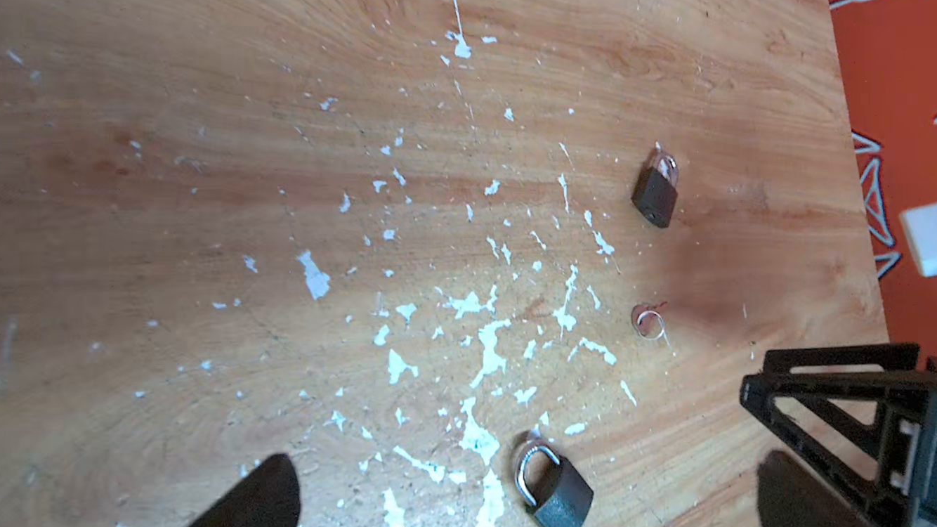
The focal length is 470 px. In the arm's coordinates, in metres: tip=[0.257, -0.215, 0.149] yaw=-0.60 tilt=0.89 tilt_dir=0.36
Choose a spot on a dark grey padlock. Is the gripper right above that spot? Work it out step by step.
Dark grey padlock: at (562, 490)
Where the gripper would land: (332, 396)
Error right in the image ~ 0.117 m
Error up in the image ~ -0.052 m
Image right, in the arm's axes = (cos(yaw), sin(yaw)) = (cos(-0.60), sin(-0.60)) = (0.825, -0.565)
Image up, in the arm's axes = (-sin(yaw), cos(yaw)) = (0.565, 0.825)
Move = error right * image right + error up * image up = 0.117 * (0.825, -0.565) + (-0.052) * (0.565, 0.825) = (0.067, -0.109) m
New position = tip + move = (0.257, -0.215) + (0.067, -0.109) = (0.324, -0.324) m
Length of the move = sqrt(0.067**2 + (-0.109)**2) = 0.128 m
Lined up (within 0.02 m)? 0.128 >= 0.02, so no
